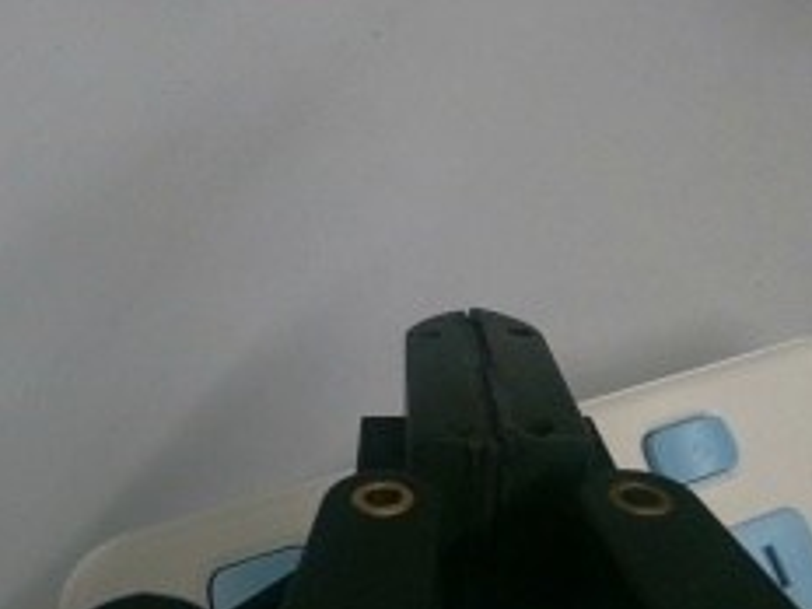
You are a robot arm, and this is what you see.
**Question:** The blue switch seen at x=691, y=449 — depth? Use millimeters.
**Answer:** I'd say 150 mm.

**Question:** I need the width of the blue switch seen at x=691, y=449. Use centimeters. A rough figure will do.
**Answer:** That'd be about 1 cm.

